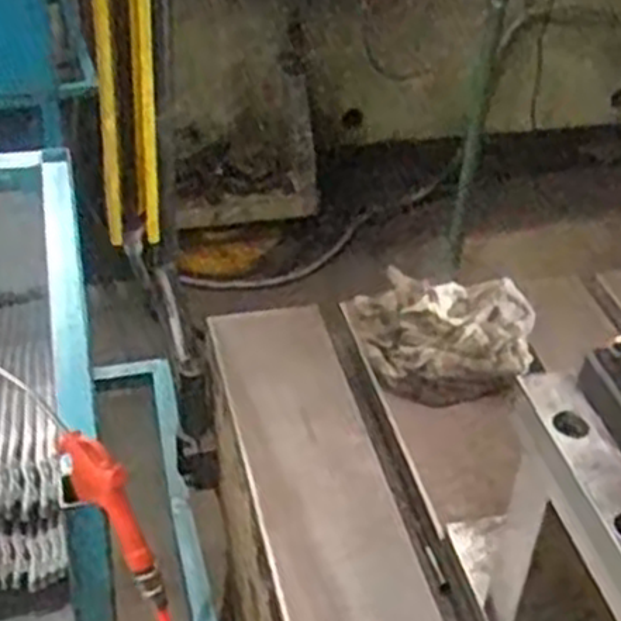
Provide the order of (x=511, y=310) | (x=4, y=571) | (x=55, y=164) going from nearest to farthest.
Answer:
(x=511, y=310)
(x=4, y=571)
(x=55, y=164)

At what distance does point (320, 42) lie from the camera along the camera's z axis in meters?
2.88

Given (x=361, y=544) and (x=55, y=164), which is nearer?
(x=361, y=544)

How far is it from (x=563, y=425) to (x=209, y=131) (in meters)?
2.41

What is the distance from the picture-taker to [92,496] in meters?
0.86

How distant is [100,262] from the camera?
2.48 metres

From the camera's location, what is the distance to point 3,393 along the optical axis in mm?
1196

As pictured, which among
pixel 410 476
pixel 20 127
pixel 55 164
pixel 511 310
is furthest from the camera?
pixel 20 127

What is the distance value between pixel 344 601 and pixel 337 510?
3.34 inches

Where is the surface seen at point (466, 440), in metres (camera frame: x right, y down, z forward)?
(0.135, 0.112, 0.876)

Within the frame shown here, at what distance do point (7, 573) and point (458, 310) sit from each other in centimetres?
62.5

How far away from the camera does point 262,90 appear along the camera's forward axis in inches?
113.30

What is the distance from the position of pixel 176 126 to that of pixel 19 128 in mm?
467

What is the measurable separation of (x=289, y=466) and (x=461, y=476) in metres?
0.14

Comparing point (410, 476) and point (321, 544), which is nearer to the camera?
point (321, 544)

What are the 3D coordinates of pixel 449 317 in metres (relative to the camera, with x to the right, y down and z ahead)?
(0.134, 0.007, 0.972)

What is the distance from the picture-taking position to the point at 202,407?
1.02m

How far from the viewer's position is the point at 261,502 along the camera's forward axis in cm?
83.5

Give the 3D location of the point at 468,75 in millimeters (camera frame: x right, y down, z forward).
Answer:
(414, -618, 2662)

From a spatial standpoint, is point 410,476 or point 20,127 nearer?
point 410,476

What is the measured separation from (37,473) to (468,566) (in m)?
0.56

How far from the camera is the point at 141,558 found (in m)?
0.88

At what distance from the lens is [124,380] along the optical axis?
1.60 m
